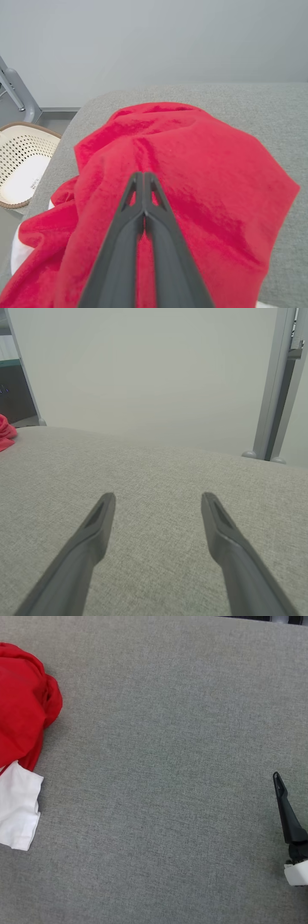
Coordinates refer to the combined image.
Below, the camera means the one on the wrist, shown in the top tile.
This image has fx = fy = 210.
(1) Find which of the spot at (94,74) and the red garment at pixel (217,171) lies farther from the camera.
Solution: the spot at (94,74)
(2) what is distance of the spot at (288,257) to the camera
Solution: 16.2 centimetres
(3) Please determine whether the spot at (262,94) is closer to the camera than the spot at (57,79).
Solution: yes
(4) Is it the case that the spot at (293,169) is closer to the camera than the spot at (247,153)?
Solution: no
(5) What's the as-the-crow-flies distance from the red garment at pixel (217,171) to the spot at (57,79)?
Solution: 71.1 centimetres
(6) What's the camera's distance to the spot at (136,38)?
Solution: 57.4 centimetres
